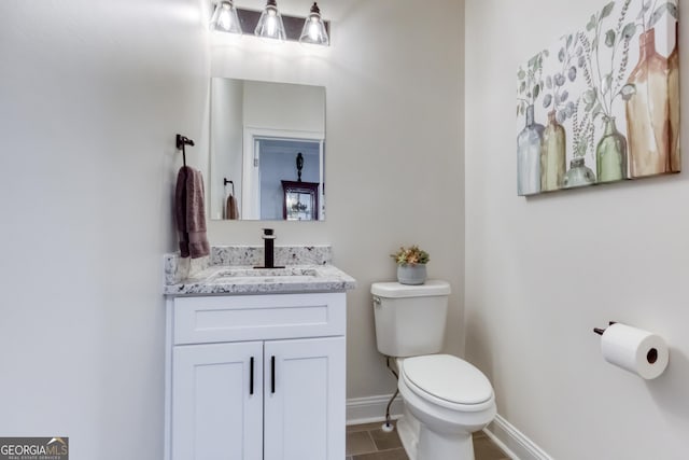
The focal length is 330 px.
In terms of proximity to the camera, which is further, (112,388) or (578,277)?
(578,277)

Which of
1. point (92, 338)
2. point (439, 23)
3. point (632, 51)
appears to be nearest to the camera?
point (92, 338)

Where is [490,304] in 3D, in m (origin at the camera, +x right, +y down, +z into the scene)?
(0.80, 0.41, 1.81)

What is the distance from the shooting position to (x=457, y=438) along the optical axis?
1.33 meters

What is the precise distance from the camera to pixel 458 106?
6.76 ft

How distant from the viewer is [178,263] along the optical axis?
127 cm

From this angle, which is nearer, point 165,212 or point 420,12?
point 165,212

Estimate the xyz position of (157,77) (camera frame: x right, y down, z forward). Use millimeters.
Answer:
(-614, -503, 1080)

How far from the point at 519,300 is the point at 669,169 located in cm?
82

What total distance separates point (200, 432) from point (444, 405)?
90 cm

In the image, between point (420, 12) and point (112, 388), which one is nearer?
point (112, 388)

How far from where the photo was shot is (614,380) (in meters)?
1.12

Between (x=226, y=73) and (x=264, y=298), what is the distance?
1.32 metres

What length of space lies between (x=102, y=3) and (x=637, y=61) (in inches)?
58.1

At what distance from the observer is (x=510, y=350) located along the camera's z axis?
64.1 inches

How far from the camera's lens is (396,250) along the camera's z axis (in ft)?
6.46

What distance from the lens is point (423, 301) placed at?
5.73ft

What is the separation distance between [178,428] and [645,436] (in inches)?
60.6

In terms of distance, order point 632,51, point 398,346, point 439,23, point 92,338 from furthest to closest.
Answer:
point 439,23, point 398,346, point 632,51, point 92,338

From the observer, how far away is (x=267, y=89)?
1.86 m

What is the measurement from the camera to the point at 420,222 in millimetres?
2006

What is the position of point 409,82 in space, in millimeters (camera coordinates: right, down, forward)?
(398, -901, 2006)

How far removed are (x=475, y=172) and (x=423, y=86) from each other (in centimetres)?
62
